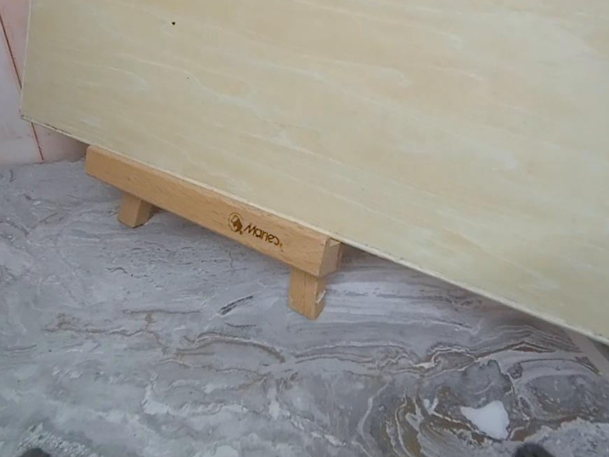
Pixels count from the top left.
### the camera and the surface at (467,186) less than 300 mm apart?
Yes

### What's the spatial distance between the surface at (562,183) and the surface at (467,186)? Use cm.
3.7 cm

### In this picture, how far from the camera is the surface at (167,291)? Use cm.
30.3 cm

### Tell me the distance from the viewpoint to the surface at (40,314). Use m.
0.287 m

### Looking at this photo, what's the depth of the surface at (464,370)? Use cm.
25.6 cm

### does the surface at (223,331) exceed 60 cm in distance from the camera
No

